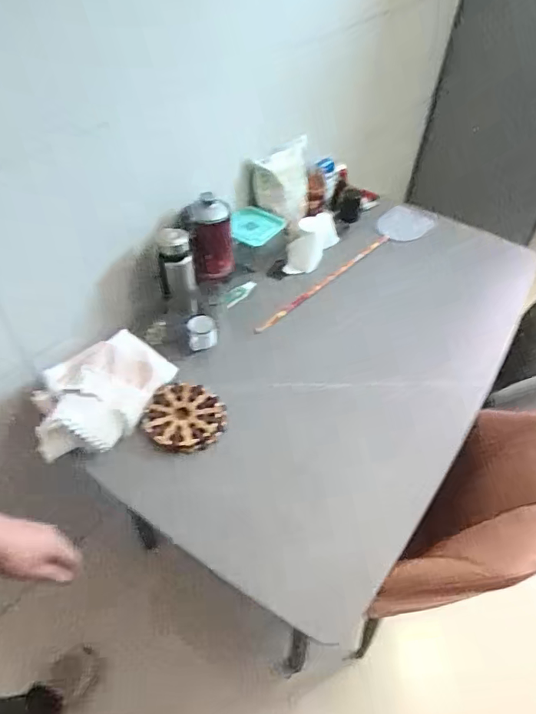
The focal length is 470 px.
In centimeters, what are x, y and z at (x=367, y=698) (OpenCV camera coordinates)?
(27.4, 94.0, 130.7)

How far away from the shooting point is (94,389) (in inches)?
39.18

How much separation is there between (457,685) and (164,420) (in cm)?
105.0

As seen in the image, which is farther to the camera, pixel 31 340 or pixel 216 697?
pixel 216 697

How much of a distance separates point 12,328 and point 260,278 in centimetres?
65.7

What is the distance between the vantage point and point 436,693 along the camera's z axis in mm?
1254

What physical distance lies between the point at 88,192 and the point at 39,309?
38.3 cm

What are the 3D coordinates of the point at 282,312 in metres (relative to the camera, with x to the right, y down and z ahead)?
(0.040, -0.117, 1.258)

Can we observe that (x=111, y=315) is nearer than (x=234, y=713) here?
Yes

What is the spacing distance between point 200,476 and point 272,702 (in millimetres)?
870

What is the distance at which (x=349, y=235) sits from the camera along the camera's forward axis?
1.647 meters

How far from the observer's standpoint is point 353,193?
5.385 feet

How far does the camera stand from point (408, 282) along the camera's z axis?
135.6 cm

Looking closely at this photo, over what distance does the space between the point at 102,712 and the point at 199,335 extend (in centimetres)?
116.9

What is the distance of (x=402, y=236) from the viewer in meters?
1.559

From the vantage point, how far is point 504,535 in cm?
78.2

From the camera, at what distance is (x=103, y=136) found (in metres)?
0.732

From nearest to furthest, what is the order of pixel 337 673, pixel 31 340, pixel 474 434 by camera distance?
1. pixel 474 434
2. pixel 31 340
3. pixel 337 673

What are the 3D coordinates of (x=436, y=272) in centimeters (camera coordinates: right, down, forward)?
(49.4, -24.6, 139.0)

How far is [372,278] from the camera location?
1337 mm

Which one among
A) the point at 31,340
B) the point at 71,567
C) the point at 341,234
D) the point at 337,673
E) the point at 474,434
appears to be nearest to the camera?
the point at 71,567

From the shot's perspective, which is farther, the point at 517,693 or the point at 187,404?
the point at 517,693

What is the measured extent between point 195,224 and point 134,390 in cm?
45.6
